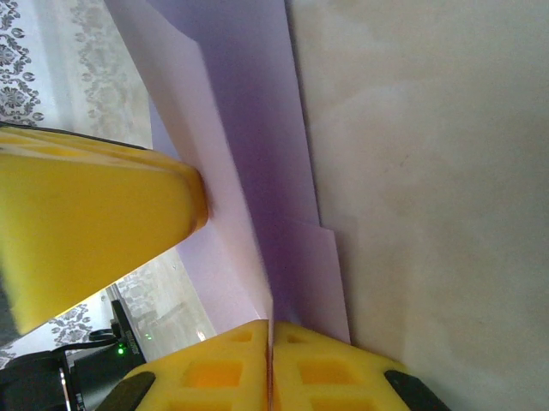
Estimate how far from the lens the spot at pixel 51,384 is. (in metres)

0.354 m

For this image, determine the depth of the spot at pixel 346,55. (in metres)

0.062 m

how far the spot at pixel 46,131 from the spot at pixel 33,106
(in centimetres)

52.7 cm

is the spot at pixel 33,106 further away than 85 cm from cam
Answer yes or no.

no

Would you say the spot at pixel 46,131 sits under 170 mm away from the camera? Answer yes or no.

yes

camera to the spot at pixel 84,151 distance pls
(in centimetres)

9.1 cm

